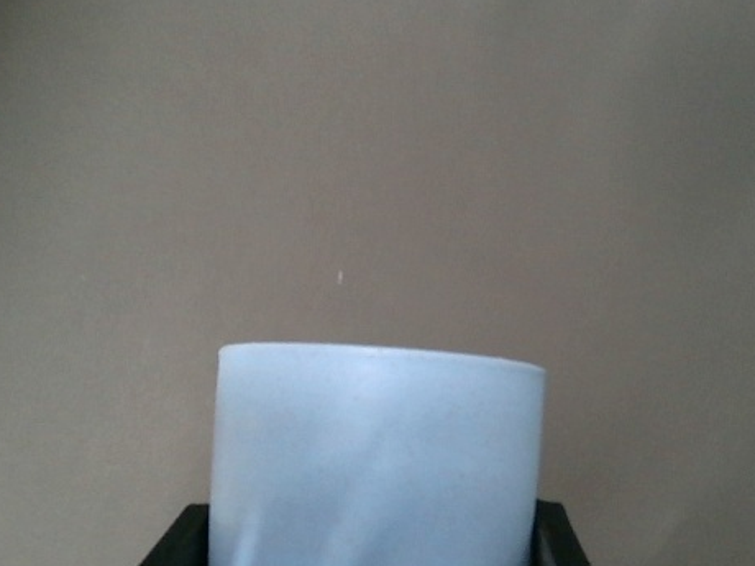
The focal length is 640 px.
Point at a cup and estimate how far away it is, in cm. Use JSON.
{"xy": [375, 468], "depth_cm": 10.9}
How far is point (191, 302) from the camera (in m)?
0.506
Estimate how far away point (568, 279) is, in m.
0.489
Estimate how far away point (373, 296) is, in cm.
49.9
